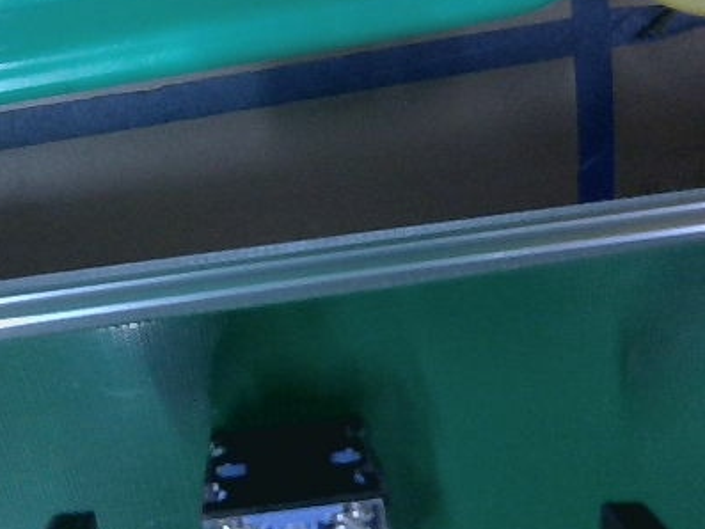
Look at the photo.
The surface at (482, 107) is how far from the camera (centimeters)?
about 22.5 centimeters

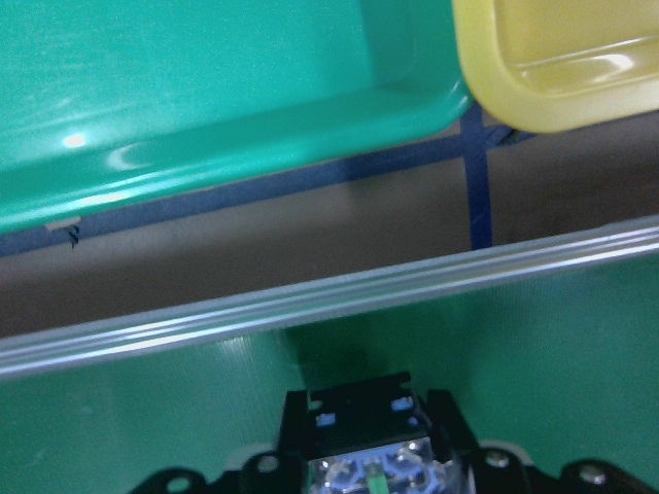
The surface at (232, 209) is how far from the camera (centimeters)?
about 21.1 centimeters

